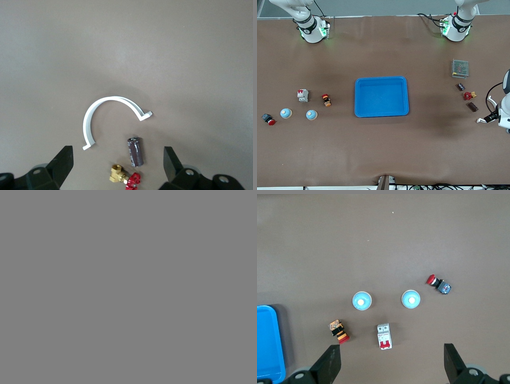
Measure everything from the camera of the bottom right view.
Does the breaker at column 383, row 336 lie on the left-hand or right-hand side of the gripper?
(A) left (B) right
A
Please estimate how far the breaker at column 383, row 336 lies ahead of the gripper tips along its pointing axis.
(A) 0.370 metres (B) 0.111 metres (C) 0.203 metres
A
